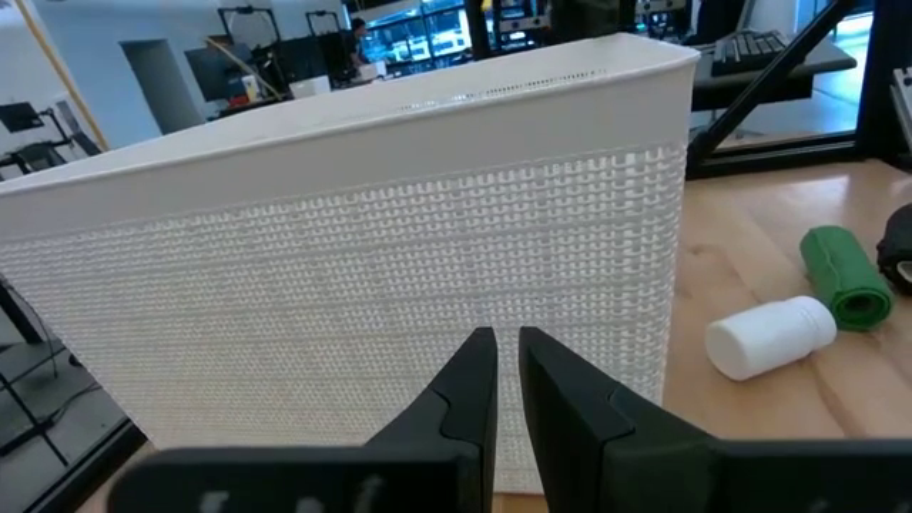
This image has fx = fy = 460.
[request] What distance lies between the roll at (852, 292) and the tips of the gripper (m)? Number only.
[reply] 0.324
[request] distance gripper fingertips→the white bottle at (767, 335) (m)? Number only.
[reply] 0.260
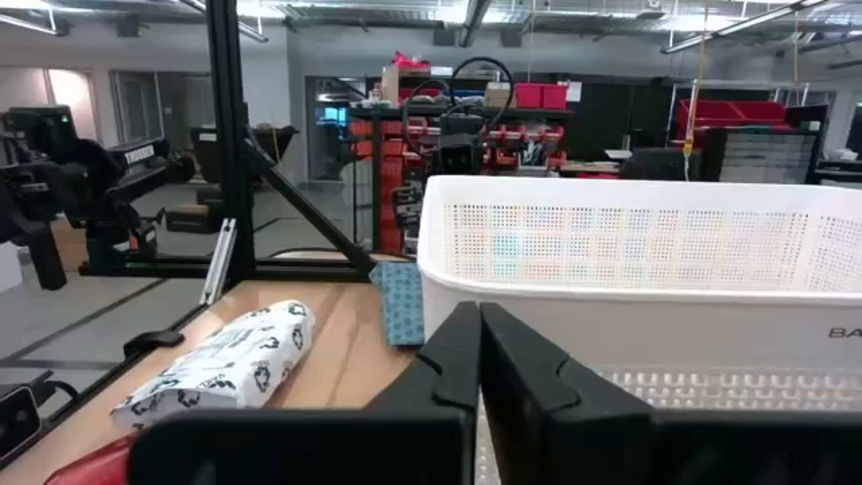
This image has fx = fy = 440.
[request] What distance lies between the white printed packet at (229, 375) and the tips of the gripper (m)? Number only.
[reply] 0.332
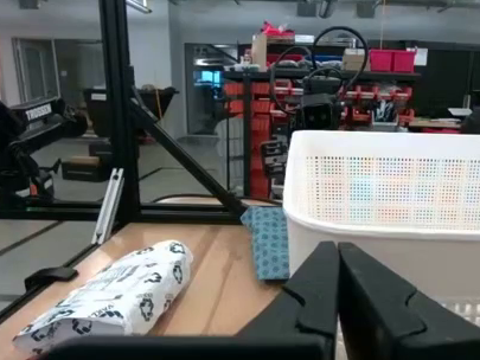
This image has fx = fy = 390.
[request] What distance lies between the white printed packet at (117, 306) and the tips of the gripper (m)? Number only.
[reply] 0.332
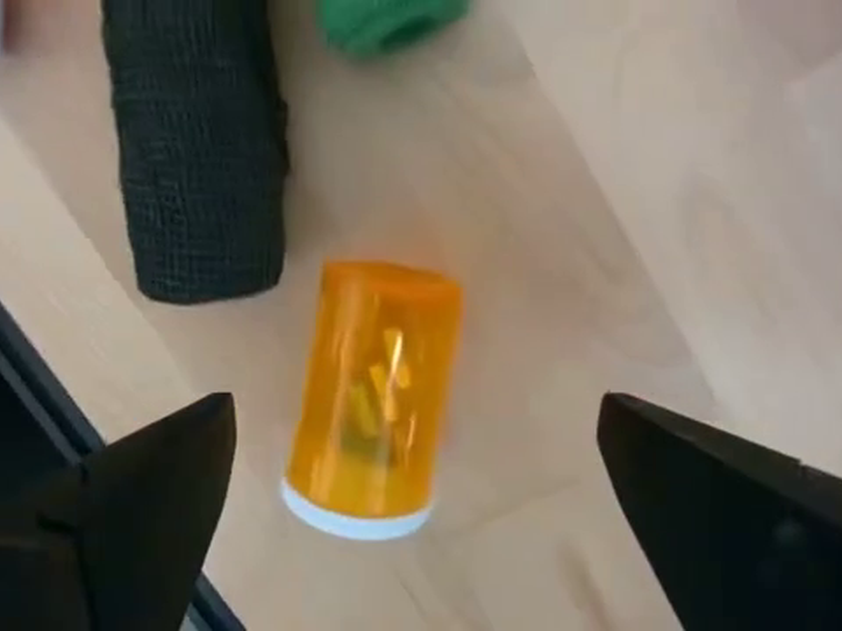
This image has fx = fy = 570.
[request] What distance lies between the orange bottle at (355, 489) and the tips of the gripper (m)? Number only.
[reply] 0.059
